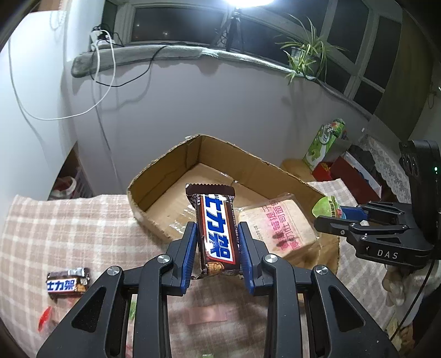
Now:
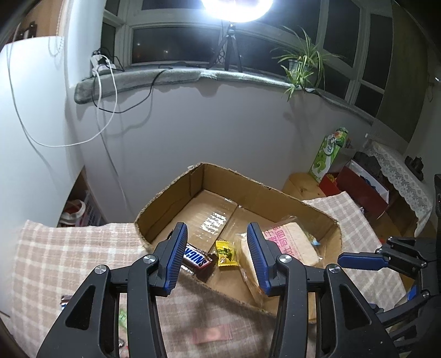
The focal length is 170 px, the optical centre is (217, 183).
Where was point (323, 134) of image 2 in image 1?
[319, 123]
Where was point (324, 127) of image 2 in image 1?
[321, 116]
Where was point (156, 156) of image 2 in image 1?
[150, 132]
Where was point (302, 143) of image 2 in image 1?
[298, 130]
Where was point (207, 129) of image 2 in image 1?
[204, 106]
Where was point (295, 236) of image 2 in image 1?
[293, 213]
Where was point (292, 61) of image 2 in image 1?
[295, 48]
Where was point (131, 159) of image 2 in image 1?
[125, 134]
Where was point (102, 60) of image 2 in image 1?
[102, 36]
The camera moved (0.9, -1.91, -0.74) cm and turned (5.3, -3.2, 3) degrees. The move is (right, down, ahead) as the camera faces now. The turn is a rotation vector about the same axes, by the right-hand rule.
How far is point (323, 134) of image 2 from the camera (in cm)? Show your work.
Same point in image 1: (319, 123)
Lens distortion: too large to triangulate
Estimated depth ≈ 70.6 cm
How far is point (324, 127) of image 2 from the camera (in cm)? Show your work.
Same point in image 1: (321, 116)
Lens distortion: too large to triangulate
Estimated depth ≈ 67.8 cm
